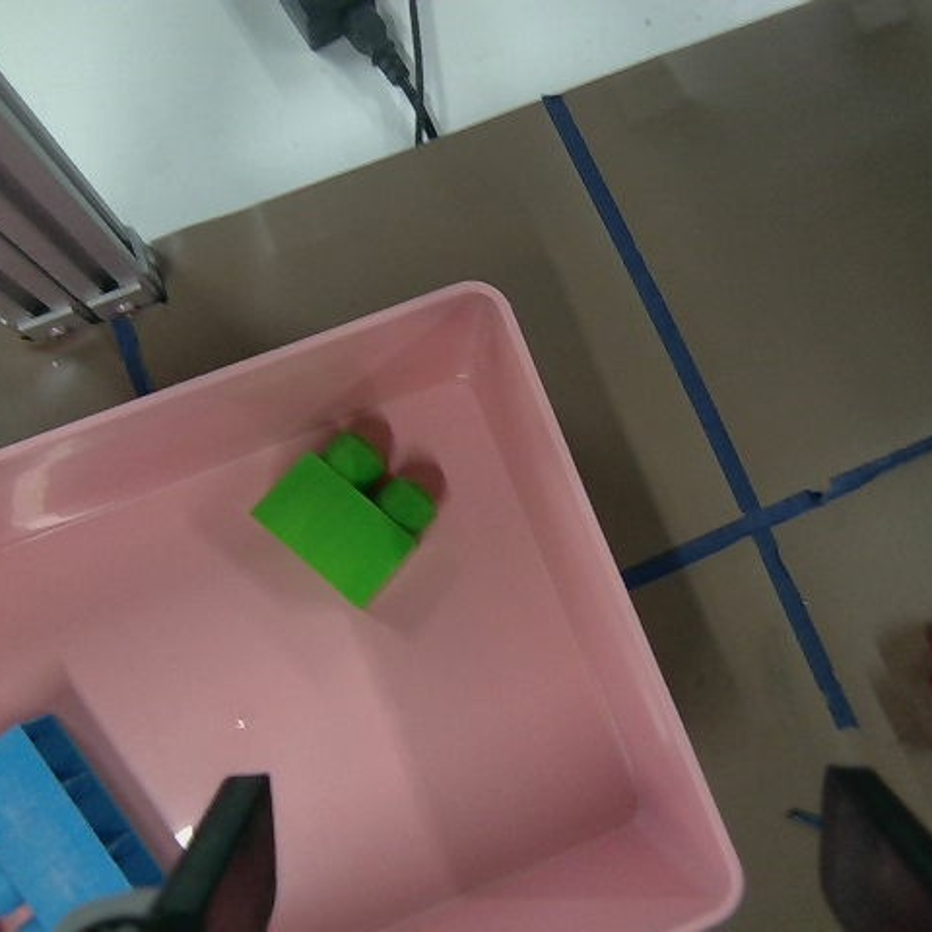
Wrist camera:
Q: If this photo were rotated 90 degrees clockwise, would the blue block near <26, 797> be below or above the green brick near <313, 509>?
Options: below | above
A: above
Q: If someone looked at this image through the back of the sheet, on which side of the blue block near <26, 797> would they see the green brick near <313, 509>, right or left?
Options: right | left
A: left
